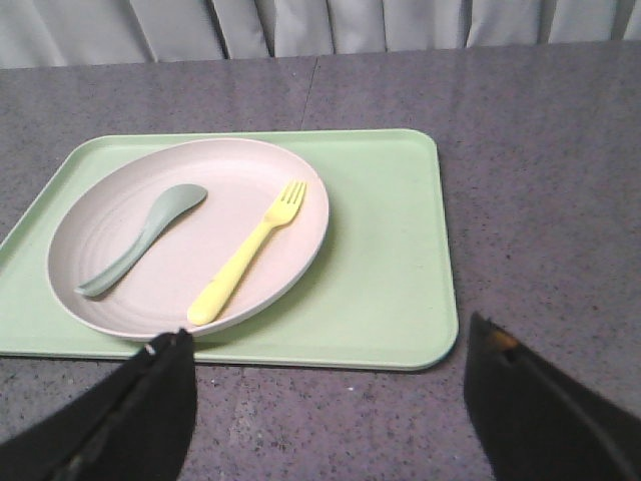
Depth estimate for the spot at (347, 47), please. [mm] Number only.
663

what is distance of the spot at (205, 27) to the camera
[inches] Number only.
26.2

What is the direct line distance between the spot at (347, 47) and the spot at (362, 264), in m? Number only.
0.387

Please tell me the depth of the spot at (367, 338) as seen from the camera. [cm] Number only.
33.7

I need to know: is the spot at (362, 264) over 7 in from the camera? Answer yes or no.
yes

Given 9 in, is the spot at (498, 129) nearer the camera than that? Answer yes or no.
no

